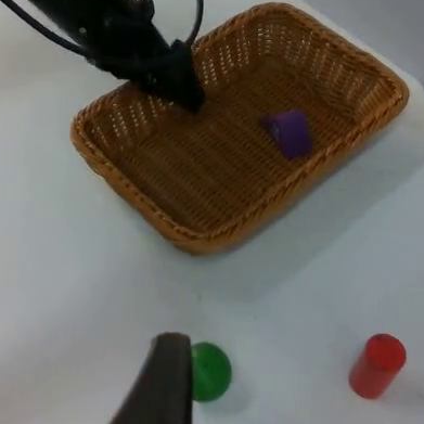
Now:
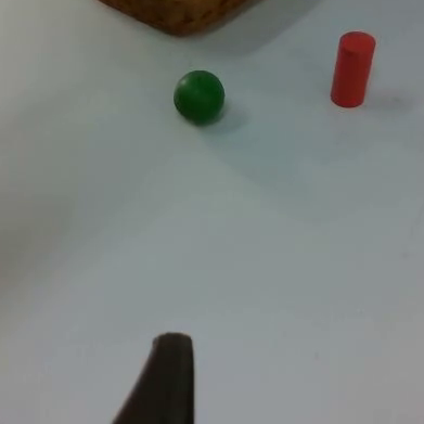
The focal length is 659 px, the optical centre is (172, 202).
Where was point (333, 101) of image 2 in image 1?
[351, 386]
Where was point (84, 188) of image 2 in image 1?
out of view
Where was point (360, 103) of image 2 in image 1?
[380, 396]
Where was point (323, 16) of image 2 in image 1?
[354, 248]
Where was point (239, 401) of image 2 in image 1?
out of view
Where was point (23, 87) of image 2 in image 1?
[15, 307]
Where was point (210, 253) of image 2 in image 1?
out of view
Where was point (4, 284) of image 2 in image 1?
out of view
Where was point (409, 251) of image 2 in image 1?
out of view
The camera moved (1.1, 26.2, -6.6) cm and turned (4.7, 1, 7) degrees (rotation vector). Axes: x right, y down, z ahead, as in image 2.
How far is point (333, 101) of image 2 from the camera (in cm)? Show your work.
Same point in image 1: (351, 386)
Lens distortion: small
Corrected for the turn = (351, 386) rotated by (-4.7, -1, -7) degrees = (368, 421)
Shift in y = 421 − 101 = 320 px
Pixels from centre = 421 − 202 = 219 px
Depth = (focal length × move down − pixels from centre × move ahead) ÷ shift = (659 × 26.2 − 219 × (-6.6)) ÷ 320 = (17265.8 − (-1445.4)) ÷ 320 = 18711.2 ÷ 320 = 58.5 cm
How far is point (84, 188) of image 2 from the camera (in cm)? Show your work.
Same point in image 1: out of view, so can't triangulate
Estimated depth ≈ 53.4 cm
